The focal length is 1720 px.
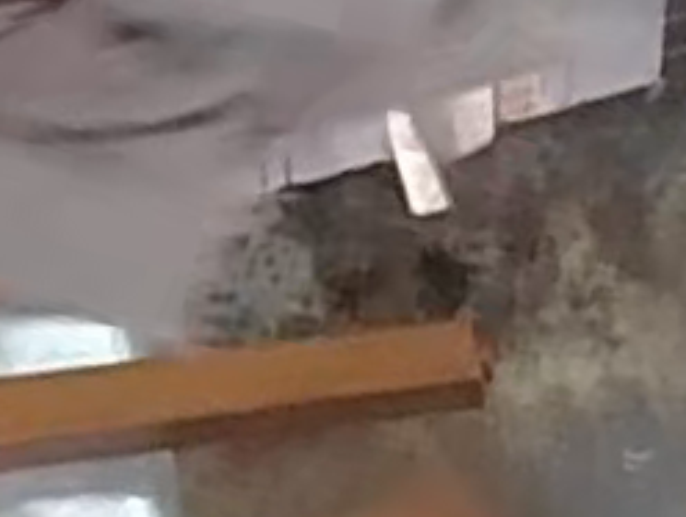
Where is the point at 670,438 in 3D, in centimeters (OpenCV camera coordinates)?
(29.9, 16.5, 155.5)

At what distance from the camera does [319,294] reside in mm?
1649

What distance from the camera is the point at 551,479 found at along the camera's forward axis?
5.039 ft

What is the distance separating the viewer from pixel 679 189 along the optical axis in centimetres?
170.2

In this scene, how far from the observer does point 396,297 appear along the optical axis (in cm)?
166.5

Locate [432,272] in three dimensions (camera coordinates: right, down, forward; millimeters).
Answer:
(88, 14, 1674)

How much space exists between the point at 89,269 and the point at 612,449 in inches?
46.03

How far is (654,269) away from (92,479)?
37.91 inches

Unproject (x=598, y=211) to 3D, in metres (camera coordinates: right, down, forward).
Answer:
(0.255, -0.047, 1.698)

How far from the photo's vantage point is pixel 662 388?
1593mm

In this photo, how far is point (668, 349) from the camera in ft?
5.30

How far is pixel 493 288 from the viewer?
1663 mm

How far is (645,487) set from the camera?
5.027 feet

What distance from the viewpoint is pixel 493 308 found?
165.2 cm
